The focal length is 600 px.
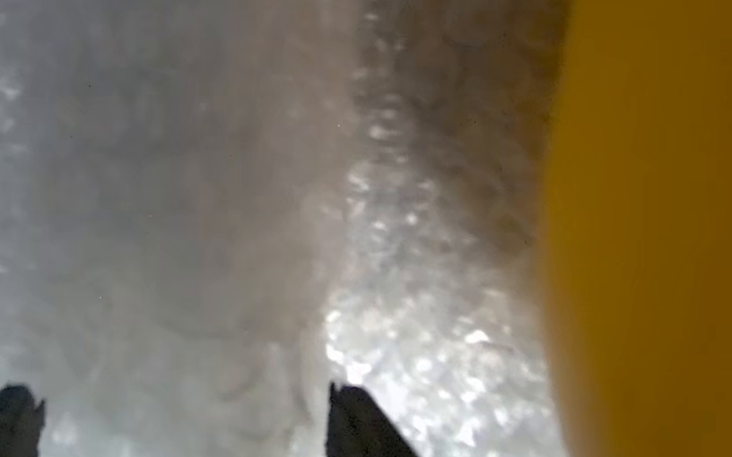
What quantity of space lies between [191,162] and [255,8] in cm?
3.0

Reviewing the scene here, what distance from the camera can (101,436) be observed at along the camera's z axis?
0.13m

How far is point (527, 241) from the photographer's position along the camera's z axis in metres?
0.12

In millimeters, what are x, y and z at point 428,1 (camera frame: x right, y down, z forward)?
(10, -36, 104)

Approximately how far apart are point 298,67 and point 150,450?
0.277 ft

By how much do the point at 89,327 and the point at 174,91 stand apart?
0.05 m

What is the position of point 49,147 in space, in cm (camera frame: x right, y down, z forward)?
(-6.0, -1.3, 10.4)

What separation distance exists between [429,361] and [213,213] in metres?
0.05

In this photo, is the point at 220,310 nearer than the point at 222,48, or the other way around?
the point at 222,48

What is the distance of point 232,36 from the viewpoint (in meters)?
0.10

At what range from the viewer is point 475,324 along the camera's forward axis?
0.13 metres

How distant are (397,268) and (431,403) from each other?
28 millimetres

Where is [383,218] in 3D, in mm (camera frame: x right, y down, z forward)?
(2, -2, 120)

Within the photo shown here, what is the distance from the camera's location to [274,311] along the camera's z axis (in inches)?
4.90

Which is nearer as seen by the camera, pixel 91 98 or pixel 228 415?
pixel 91 98

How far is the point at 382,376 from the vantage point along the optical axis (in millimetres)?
133

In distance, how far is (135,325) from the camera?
0.400 feet

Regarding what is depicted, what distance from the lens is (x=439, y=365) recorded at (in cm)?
13.3

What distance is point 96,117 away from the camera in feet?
0.34

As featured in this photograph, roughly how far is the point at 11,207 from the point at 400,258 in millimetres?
76
